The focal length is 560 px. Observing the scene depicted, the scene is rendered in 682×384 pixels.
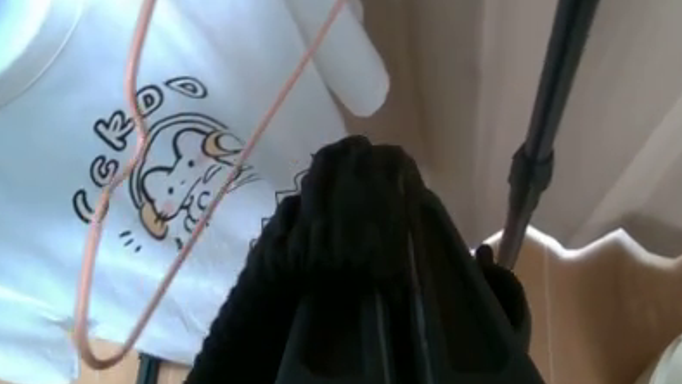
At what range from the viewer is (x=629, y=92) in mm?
712

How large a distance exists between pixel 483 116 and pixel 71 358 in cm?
58.1

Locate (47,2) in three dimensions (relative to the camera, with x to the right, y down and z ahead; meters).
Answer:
(-0.187, -0.120, 0.363)

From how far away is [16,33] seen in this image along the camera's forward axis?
1.184 feet

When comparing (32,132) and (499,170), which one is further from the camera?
(499,170)

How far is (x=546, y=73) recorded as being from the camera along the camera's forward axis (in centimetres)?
34.0

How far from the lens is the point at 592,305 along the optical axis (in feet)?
3.892

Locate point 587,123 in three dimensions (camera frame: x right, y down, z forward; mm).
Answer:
(356, -98, 817)

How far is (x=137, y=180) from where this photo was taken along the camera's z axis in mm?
532

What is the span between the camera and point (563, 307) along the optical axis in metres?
1.195

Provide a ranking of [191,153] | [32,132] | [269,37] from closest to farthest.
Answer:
[32,132]
[269,37]
[191,153]

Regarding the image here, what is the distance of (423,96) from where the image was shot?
819 mm

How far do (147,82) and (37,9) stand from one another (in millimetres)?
118

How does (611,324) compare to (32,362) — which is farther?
(611,324)

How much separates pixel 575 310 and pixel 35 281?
3.456 feet

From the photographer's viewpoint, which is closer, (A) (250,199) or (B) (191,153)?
(B) (191,153)

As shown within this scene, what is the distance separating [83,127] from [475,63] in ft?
1.426

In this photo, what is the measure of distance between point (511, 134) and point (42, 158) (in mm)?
612

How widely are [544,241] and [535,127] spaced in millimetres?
940

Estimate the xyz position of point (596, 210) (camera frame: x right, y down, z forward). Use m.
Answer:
(0.461, 0.033, 1.014)

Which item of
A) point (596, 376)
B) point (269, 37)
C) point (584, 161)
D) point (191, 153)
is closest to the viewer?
point (269, 37)

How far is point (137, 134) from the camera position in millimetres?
507

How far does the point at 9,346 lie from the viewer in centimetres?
50.5
